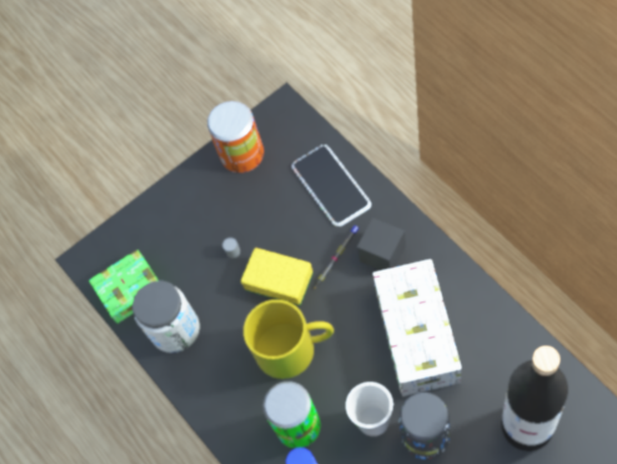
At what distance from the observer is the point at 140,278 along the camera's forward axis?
1.564 metres

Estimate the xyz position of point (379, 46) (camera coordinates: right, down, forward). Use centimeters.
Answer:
(18.1, -47.3, 252.2)

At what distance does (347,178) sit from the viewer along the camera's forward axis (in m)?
1.620

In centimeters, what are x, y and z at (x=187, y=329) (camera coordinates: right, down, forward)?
(-18.3, 14.8, 149.0)

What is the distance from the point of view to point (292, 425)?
1332 millimetres

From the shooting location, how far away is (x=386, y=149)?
2.385m

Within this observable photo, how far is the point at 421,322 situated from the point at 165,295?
14.93 inches

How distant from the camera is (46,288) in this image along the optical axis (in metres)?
2.337

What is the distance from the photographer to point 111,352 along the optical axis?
2.242m

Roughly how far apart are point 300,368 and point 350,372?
0.251 ft

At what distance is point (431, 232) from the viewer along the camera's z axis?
5.138ft

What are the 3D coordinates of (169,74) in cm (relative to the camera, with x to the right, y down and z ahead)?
(-36.0, -40.7, 256.8)

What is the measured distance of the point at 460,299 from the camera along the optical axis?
1.509m

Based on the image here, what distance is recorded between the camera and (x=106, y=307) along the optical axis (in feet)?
5.083

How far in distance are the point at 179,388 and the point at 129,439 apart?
2.303 ft

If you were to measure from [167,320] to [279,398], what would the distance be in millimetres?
210
